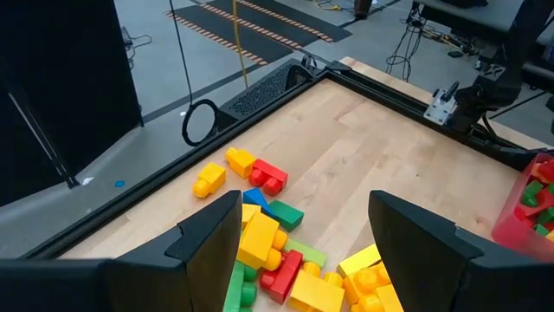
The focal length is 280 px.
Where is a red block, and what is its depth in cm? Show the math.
Pixel: (275, 281)
Opposite edges: (269, 295), (292, 249)
Span in the image = sqrt((292 - 269)^2 + (295 - 249)^2) = 51 px
True span ≈ 6.4 cm
Depth = focal length * true span / span in the image = 280 * 6.4 / 51 = 35.1 cm
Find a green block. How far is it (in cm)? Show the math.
Pixel: (289, 216)
Opposite edges: (273, 211), (298, 223)
Span in the image = sqrt((298 - 273)^2 + (223 - 211)^2) = 28 px
True span ≈ 4.5 cm
Depth = focal length * true span / span in the image = 280 * 4.5 / 28 = 45.0 cm
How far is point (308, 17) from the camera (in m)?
3.38
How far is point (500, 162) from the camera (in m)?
0.64
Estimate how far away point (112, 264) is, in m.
0.04
